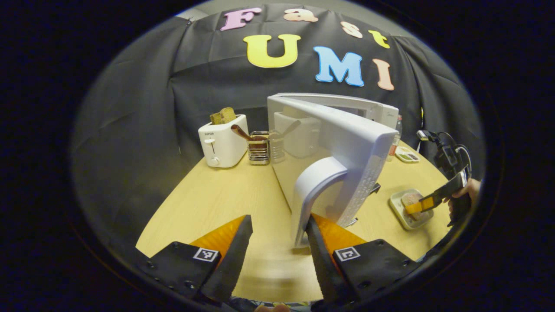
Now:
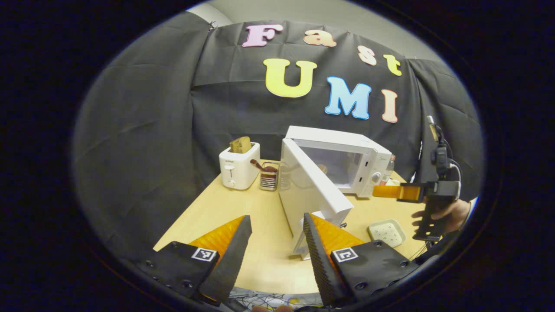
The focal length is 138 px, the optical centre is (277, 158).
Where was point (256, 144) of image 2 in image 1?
[242, 116]
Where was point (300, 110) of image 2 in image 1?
[288, 80]
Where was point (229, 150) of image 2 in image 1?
[210, 124]
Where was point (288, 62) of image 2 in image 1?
[269, 37]
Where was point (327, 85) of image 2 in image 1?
[314, 54]
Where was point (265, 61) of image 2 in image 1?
[245, 38]
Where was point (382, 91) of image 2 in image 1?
[373, 60]
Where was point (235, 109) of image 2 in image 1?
[217, 87]
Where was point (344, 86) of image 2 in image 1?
[333, 55]
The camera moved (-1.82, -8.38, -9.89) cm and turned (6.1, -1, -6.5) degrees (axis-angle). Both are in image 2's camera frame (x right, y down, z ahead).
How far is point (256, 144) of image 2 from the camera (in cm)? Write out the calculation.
In image 1: (242, 116)
Lens distortion: too large to triangulate
Depth: about 70.3 cm
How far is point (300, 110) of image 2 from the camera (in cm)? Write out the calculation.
In image 1: (288, 80)
Lens distortion: too large to triangulate
Depth: about 87.2 cm
